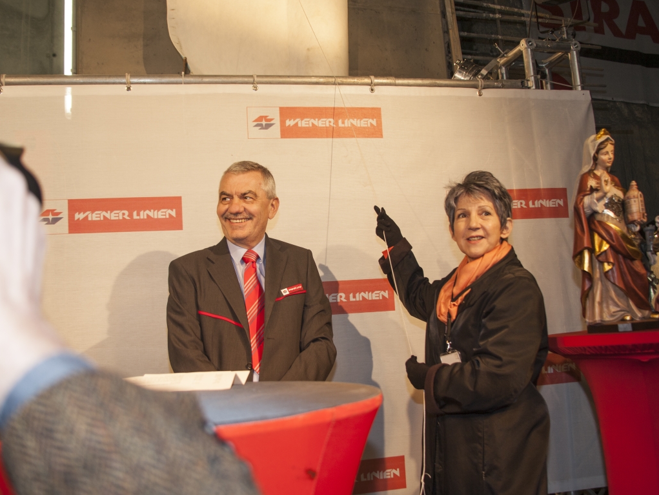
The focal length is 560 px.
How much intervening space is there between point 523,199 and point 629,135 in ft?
11.4

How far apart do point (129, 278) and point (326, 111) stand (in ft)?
5.20

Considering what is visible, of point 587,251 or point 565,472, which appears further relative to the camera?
point 565,472

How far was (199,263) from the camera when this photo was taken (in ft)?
8.96

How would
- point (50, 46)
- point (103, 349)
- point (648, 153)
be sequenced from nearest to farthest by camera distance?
1. point (103, 349)
2. point (50, 46)
3. point (648, 153)

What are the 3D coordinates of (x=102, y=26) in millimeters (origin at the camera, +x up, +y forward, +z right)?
(1839, 4587, -1885)

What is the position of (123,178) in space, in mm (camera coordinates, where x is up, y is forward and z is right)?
(410, 3299, -1229)

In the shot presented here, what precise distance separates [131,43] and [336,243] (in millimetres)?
2661

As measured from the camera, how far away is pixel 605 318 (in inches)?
106

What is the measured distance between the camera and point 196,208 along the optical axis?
335 cm

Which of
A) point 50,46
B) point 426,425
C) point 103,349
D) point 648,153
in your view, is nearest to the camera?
point 426,425

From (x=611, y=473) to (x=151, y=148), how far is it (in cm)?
294

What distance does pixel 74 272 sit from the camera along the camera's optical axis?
3.19 meters

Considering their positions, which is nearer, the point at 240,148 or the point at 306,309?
the point at 306,309

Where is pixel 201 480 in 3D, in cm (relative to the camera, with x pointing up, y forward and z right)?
(-13, 32, -7)

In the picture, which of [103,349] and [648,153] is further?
[648,153]

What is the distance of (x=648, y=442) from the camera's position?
7.96 feet

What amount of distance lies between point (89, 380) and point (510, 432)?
7.15 ft

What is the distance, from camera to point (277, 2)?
366cm

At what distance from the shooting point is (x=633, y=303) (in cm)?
271

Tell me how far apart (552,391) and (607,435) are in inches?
38.2

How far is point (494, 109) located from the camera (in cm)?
376

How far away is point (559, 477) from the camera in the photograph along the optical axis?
137 inches
